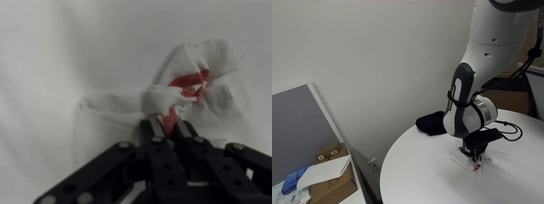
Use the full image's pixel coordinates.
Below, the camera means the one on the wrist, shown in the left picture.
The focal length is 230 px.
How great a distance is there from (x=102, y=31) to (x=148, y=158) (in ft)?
0.33

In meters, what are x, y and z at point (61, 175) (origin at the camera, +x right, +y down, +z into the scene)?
(-0.066, 0.066, 0.201)

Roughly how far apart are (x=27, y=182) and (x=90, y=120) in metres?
0.09

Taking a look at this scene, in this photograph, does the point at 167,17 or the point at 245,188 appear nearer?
the point at 245,188

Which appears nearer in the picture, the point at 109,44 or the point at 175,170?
the point at 175,170

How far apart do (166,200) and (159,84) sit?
0.358ft

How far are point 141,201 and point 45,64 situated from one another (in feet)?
0.42

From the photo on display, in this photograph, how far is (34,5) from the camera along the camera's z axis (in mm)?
159

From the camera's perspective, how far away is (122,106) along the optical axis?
180 millimetres

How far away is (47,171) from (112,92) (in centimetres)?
9.5

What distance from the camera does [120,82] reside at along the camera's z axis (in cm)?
17.7

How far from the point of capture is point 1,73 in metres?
0.17

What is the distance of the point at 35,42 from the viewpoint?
0.17 metres

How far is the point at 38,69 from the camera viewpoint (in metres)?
0.17

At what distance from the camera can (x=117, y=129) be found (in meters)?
0.18

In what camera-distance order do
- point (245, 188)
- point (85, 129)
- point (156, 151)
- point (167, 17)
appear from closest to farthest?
point (245, 188)
point (156, 151)
point (167, 17)
point (85, 129)

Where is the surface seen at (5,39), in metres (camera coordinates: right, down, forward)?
(-0.097, -0.047, 0.166)

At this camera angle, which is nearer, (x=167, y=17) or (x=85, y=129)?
(x=167, y=17)

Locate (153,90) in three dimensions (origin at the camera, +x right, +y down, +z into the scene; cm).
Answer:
(1.2, -0.8, 17.1)

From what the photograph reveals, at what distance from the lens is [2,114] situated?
182 millimetres

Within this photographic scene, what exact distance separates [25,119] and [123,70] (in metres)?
0.09

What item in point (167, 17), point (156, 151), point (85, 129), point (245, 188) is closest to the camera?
point (245, 188)

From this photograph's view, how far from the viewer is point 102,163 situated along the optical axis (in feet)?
0.34
